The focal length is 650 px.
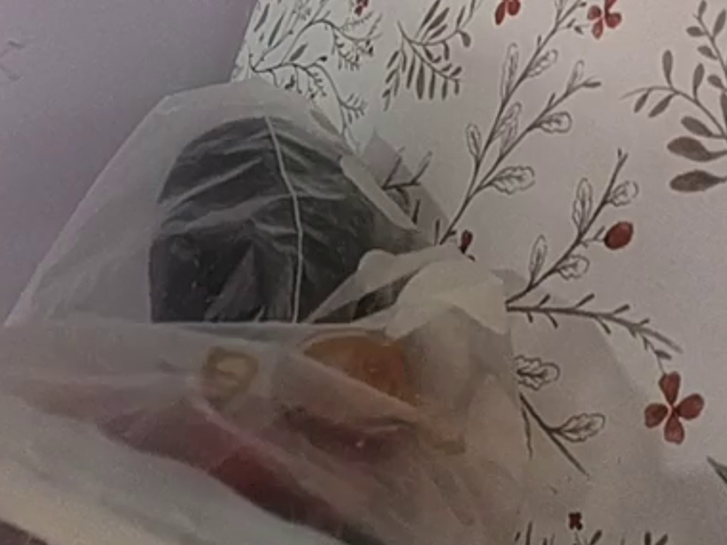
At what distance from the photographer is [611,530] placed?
0.114 m

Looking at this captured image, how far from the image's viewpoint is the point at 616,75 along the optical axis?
13.6cm

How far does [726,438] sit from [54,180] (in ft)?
1.975

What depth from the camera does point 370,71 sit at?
264mm

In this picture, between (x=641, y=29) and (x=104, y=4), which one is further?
(x=104, y=4)

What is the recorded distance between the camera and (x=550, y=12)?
16.2cm

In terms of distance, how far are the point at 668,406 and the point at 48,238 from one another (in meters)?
0.605

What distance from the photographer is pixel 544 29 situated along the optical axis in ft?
0.537

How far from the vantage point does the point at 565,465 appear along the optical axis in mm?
129

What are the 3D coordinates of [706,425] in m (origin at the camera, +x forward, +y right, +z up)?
(0.101, 0.060, -0.028)

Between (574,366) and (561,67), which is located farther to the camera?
(561,67)

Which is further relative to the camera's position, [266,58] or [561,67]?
[266,58]

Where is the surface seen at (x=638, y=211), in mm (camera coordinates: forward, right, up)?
(126, 56, 11)

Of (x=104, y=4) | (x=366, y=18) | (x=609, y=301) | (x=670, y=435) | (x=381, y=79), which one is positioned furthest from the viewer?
(x=104, y=4)

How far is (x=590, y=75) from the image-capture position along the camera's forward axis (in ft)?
0.475

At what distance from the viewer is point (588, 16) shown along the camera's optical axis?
147mm

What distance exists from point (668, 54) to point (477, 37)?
0.269 feet

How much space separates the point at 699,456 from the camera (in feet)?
0.332

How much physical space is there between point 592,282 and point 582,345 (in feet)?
0.044

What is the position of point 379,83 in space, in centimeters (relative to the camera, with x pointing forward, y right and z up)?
(25.4, 0.7, 7.6)

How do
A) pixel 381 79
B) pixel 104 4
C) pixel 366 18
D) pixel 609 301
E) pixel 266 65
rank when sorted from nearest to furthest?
pixel 609 301 → pixel 381 79 → pixel 366 18 → pixel 266 65 → pixel 104 4

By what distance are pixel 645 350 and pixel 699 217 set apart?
27 mm

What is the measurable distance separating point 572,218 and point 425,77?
0.098 m
